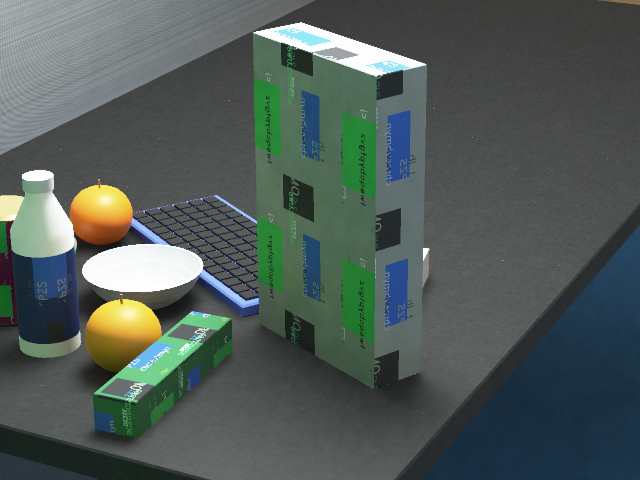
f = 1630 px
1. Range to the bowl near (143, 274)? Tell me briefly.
Somewhere near 1.76 metres.
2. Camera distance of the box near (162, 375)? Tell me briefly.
1.48 metres or so.
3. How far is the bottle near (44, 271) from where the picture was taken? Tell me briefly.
Around 1.57 metres.
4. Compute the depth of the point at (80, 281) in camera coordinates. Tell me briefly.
1.77 metres from the camera.
